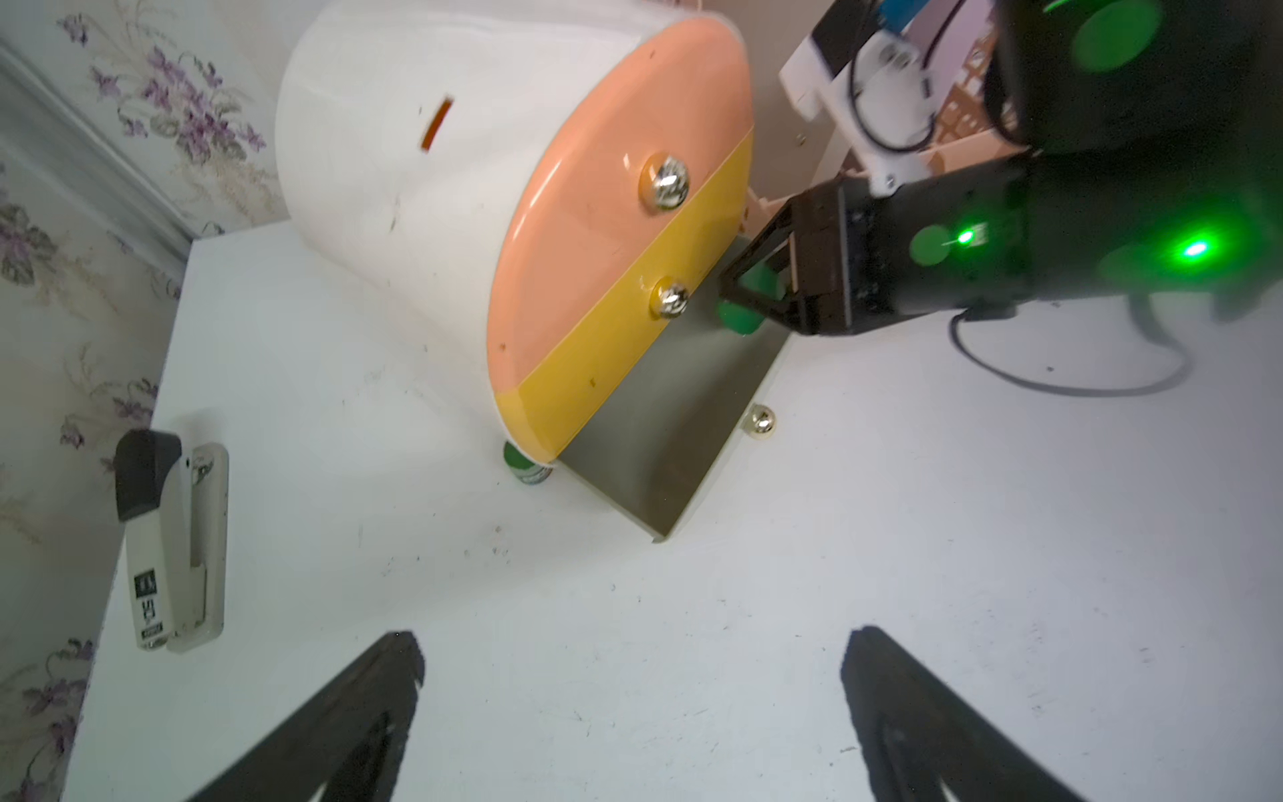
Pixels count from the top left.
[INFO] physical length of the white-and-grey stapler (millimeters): 145
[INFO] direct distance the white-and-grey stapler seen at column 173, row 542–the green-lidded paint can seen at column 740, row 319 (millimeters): 418
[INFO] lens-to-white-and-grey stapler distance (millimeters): 317
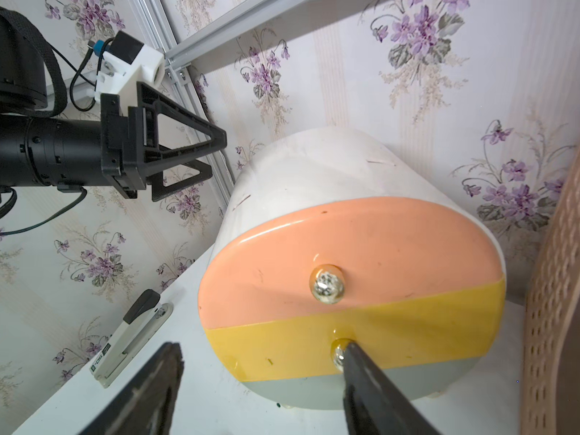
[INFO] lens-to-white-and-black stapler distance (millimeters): 428
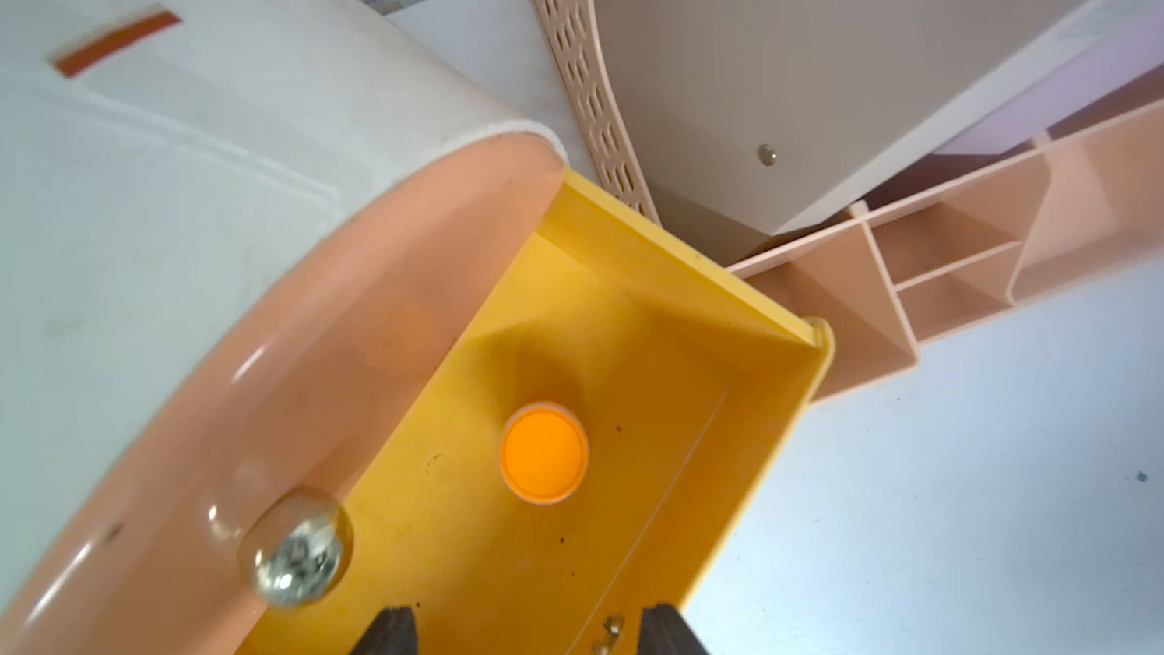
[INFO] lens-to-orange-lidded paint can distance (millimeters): 188
